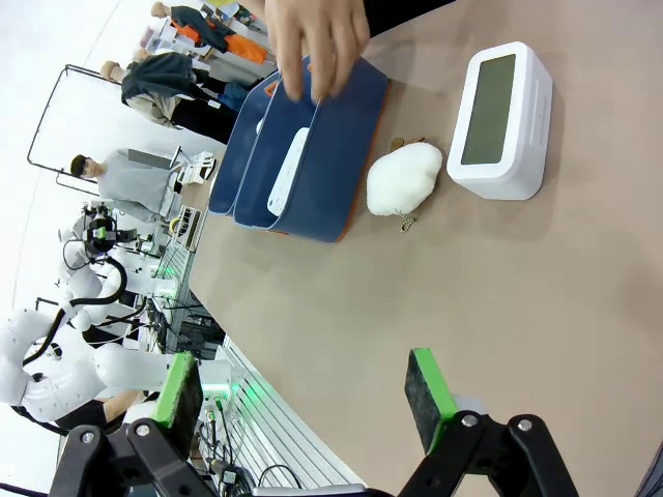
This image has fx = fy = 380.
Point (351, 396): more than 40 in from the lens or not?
no

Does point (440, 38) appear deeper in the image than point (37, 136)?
no

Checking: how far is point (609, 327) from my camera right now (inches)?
~7.9 in

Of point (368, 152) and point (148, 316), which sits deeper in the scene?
point (148, 316)

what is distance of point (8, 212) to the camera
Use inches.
~103.3 in

